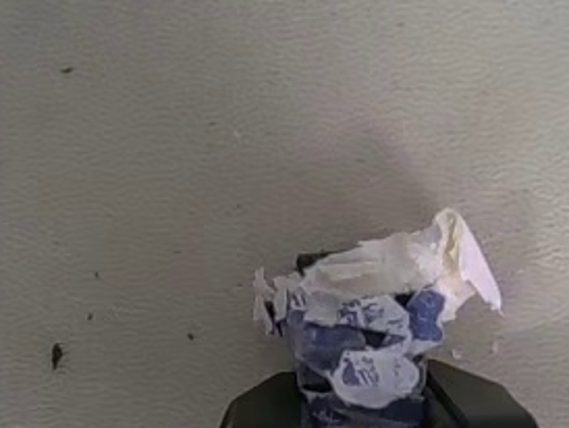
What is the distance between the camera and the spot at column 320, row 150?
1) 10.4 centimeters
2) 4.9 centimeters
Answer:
1
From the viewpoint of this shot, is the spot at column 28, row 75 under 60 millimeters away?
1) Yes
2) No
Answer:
2
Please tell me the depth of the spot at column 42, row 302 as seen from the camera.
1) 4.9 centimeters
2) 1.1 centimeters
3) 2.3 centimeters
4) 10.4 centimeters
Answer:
4
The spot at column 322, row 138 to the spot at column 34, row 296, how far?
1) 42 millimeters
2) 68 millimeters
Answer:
1
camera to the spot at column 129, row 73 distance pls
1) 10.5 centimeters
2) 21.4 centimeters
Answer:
1
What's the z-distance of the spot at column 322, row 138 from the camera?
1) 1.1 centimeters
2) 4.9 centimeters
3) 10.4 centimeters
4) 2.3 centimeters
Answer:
3
